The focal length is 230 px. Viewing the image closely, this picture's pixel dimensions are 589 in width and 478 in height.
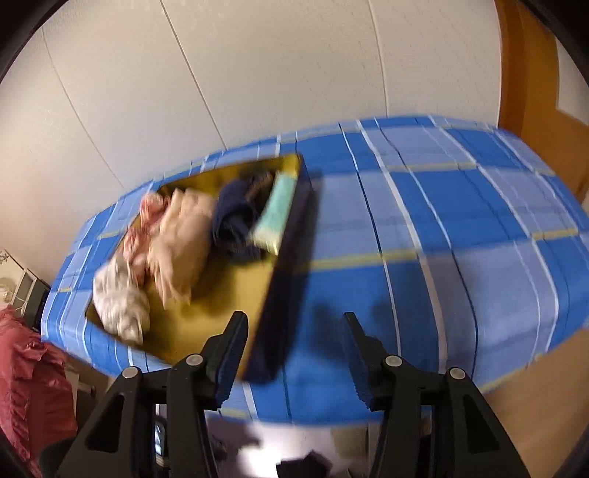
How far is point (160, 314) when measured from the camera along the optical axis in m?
0.248

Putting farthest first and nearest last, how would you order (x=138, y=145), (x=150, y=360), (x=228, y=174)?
1. (x=138, y=145)
2. (x=228, y=174)
3. (x=150, y=360)

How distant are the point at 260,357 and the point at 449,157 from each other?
34.0 cm

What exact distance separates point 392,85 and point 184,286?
525 millimetres

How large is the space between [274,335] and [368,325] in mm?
79

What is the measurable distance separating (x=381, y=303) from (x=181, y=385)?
0.157m

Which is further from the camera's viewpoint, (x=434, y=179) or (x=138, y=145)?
(x=138, y=145)

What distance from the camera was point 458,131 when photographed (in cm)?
26.8

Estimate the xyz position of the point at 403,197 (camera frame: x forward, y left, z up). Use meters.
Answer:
(0.226, -0.126, 0.065)

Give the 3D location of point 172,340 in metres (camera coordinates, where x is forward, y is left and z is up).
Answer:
(0.223, 0.136, -0.097)

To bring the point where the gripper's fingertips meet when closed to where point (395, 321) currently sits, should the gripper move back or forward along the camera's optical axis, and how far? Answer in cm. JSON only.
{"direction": "forward", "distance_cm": 3.2}

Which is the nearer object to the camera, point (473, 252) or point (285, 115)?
point (473, 252)

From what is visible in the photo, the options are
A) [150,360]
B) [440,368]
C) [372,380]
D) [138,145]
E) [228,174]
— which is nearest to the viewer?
[372,380]

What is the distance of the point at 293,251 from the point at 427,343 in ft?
0.499

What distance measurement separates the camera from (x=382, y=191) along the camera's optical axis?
24.1 cm

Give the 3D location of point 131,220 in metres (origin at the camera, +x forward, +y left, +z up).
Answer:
(0.419, 0.361, 0.081)

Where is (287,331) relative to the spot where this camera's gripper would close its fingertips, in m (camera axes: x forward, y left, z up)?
(0.059, 0.004, -0.028)

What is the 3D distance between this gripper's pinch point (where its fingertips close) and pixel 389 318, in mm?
86

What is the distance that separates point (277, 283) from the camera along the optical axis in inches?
7.86

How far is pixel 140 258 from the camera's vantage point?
273 mm

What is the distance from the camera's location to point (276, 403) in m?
0.161

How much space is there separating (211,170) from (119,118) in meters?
0.389

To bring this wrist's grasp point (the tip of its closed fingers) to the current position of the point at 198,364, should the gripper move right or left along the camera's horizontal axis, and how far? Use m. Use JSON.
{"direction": "left", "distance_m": 0.035}

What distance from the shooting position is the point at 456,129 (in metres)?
0.271

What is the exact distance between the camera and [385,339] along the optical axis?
6.16 inches

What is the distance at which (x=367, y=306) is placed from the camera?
175 millimetres

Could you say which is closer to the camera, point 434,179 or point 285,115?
point 434,179
